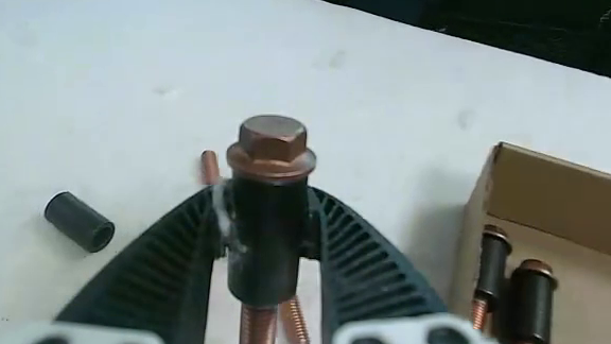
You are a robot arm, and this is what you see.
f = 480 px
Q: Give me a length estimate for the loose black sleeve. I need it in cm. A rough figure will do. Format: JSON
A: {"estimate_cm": 4}
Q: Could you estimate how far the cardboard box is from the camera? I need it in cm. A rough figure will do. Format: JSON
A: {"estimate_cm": 25}
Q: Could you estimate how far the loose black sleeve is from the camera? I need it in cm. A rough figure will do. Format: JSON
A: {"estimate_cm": 23}
